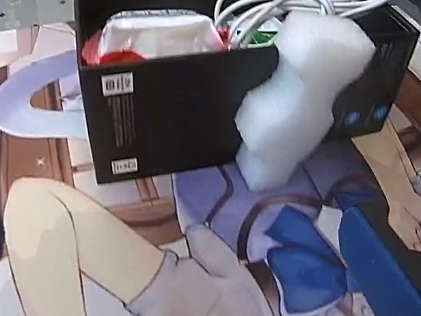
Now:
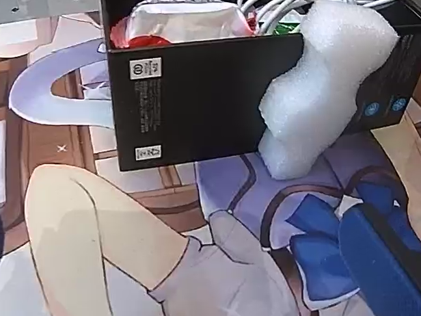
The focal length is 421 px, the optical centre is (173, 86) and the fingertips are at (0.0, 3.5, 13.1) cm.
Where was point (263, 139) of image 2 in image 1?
[240, 150]
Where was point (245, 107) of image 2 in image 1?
[220, 119]
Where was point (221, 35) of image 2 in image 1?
[194, 49]
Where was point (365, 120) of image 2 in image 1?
[345, 129]
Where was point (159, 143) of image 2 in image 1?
[135, 156]
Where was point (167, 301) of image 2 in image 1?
[144, 315]
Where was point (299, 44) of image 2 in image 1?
[273, 56]
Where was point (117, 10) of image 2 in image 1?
[91, 25]
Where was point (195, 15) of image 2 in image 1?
[167, 29]
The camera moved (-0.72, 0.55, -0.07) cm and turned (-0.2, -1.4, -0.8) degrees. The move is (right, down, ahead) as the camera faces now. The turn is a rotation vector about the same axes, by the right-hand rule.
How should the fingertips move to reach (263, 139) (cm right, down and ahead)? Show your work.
Same point in image 1: (240, 150)
Lens distortion: too large to triangulate
Depth ~ 21.1 cm
Right of the camera = (x - centre x) * depth / focal length = (263 - 173) * 21.1 / 421 = 4.5 cm
Down from the camera = (y - centre y) * depth / focal length = (139 - 86) * 21.1 / 421 = 2.7 cm
From the fingertips = (right, down, depth) - fingertips = (4.5, 2.7, 21.1) - (0.0, 3.5, 13.1) = (4.5, -0.8, 8.0) cm
Is that point where the fingertips would close? no
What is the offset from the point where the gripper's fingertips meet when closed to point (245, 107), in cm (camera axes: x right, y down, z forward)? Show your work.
Same point in image 1: (220, 119)
Lens distortion: small
Without the rotation = (220, 119) rotated by (0.2, 1.4, 0.8) degrees = (230, 118)
Disparity in x = 230 - 245 = -15 px
Pixels from centre = 230 - 173 = 57 px
Depth = (focal length * move right - pixels from centre * move ahead) / disparity = (421 * (-0.72) - 57 * (-0.07)) / (-15) = (-303.12 - (-3.99)) / (-15) = -299.13 / (-15) = 19.9 cm
Right of the camera = (x - centre x) * depth / focal length = (245 - 173) * 19.9 / 421 = 3.4 cm
Down from the camera = (y - centre y) * depth / focal length = (107 - 86) * 19.9 / 421 = 1.0 cm
From the fingertips = (right, down, depth) - fingertips = (3.4, 1.0, 19.9) - (0.0, 3.5, 13.1) = (3.4, -2.5, 6.8) cm
Is that point where the fingertips would close? no
